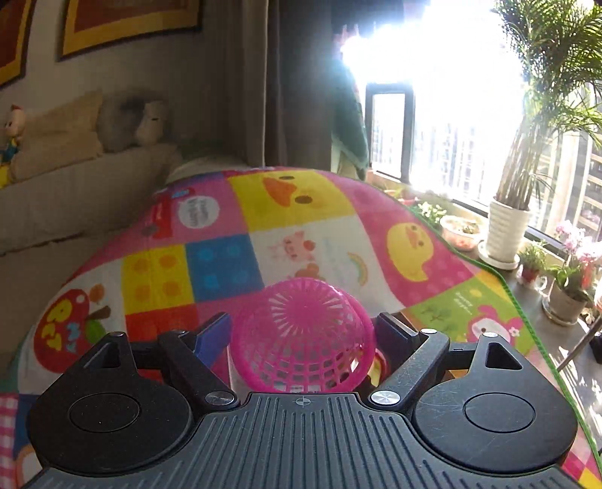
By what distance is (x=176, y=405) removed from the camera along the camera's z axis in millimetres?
55

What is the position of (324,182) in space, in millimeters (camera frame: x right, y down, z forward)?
(45, -131, 549)

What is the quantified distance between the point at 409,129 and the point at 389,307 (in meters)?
2.454

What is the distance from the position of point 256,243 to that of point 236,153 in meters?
0.570

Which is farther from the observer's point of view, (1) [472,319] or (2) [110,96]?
(2) [110,96]

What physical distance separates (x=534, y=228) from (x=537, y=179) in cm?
48.3

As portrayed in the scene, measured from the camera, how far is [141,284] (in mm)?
335

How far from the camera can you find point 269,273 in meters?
0.401

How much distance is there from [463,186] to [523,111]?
966 mm

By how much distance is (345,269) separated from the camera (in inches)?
17.28

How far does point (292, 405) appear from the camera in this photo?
5.9 cm

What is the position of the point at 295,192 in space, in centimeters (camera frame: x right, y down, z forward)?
(-1.2, -10.4, 50.8)

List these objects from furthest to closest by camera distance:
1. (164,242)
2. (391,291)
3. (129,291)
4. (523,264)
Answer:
1. (523,264)
2. (391,291)
3. (164,242)
4. (129,291)

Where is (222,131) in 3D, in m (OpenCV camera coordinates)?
(-0.347, -0.508, 1.115)

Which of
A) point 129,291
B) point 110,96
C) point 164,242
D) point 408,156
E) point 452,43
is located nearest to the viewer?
point 129,291

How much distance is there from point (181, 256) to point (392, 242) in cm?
35.6

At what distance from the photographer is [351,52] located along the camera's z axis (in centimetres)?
189.1

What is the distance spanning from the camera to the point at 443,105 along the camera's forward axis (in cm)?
194.4

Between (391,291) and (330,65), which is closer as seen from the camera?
(391,291)

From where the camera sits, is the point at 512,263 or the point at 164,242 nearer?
the point at 164,242

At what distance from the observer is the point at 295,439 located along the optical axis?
0.158ft

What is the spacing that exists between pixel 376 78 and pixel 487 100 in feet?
4.466

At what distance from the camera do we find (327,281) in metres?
0.420
